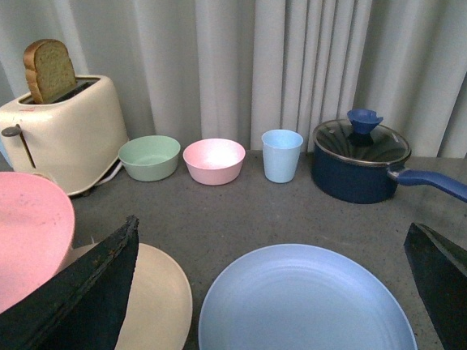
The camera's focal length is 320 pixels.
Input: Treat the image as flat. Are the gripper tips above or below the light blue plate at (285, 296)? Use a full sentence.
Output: The gripper tips appear above the light blue plate at (285, 296) in the image.
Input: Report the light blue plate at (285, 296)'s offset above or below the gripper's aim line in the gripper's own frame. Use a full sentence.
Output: The TCP, moving up or down in the tool frame to center on the light blue plate at (285, 296), needs to go 272 millimetres down.
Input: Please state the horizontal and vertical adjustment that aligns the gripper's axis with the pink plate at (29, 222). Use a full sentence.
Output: The in-plane displacement from the gripper axis to the pink plate at (29, 222) amounts to 246 millimetres left and 169 millimetres down.
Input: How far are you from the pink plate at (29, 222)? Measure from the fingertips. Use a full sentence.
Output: The pink plate at (29, 222) is located 357 millimetres from the end effector's fingertips.
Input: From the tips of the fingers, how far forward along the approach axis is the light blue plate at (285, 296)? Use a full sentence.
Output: Along the gripper's pointing direction, the light blue plate at (285, 296) lies ahead of the fingertips by 180 millimetres.
